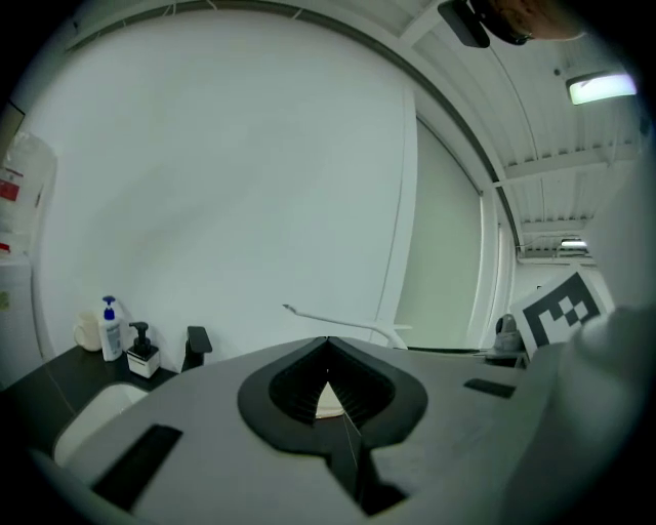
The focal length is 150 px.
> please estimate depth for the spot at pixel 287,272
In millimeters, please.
approx. 401mm
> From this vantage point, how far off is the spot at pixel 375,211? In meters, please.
approx. 0.503m
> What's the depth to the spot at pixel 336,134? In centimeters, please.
approx. 44.5cm
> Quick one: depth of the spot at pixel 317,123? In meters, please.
approx. 0.418m
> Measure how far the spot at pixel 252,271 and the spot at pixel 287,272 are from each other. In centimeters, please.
approx. 9.0cm
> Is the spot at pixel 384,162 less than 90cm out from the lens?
yep
